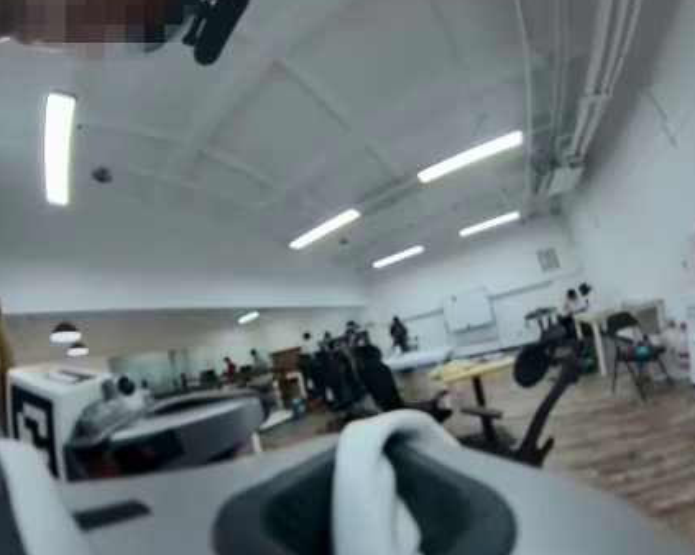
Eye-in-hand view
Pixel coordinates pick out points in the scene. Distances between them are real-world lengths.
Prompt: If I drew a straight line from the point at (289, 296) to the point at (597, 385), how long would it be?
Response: 5.39 m

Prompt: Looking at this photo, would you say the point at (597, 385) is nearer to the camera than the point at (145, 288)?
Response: yes

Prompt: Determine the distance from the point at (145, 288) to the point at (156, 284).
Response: 0.18 m

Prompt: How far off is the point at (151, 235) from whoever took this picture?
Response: 3.39 m

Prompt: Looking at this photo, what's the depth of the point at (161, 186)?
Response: 3.22 m

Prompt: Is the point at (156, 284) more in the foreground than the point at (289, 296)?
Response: yes

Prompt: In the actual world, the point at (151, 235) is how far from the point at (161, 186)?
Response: 0.76 m

